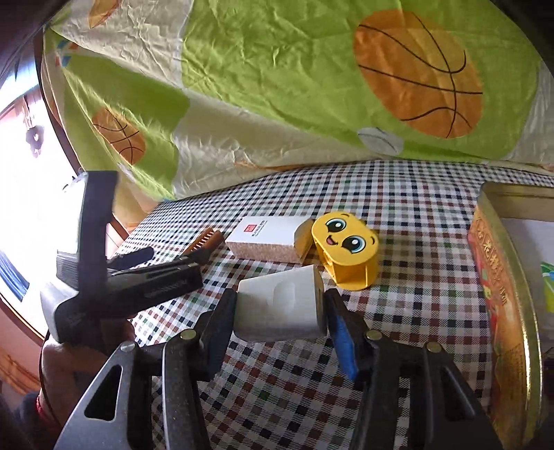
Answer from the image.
- depth from camera for the point at (363, 171)
Use centimetres. Tell me briefly.
- Close to 26.6 cm.
- depth from camera for the point at (133, 332)
Use centimetres. Tell me briefly.
- Close to 11.8 cm.
- depth from camera for the point at (256, 94)
Use centimetres. Tell me briefly.
- Close to 22.7 cm.
- depth from camera for the point at (285, 286)
Use centimetres. Tell me briefly.
- Close to 10.9 cm.
